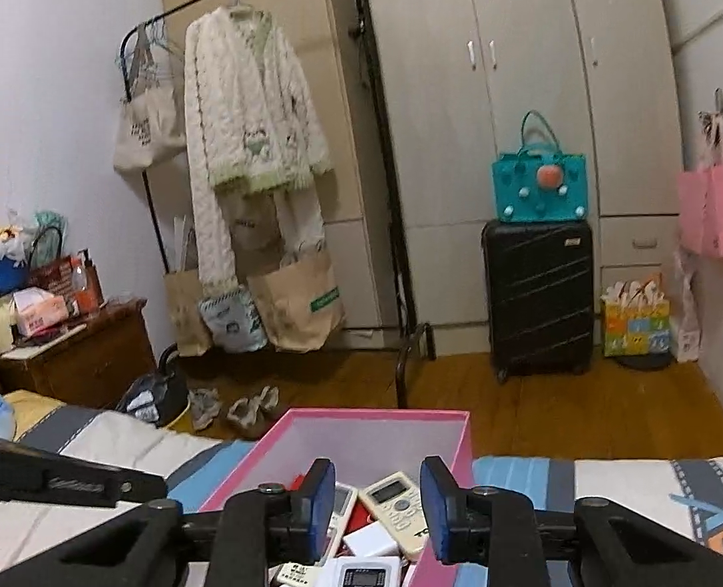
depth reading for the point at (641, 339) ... 164cm.
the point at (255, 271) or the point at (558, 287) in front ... The point at (558, 287).
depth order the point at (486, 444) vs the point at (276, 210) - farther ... The point at (276, 210).
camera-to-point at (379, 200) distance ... 203cm.
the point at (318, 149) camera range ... 177cm.
